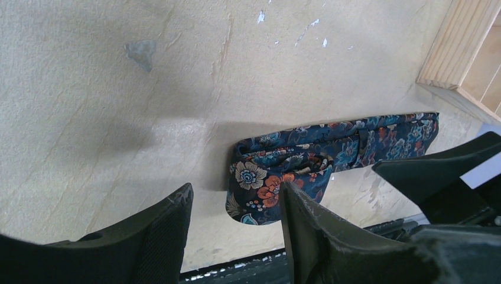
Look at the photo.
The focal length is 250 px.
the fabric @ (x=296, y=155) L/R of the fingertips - Right
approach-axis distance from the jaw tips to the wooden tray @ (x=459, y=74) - 182 millimetres
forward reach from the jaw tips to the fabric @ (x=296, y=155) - 59 millimetres
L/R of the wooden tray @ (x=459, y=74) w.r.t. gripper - Right
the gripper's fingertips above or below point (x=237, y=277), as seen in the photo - Above
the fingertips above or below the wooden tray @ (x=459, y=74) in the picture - Below
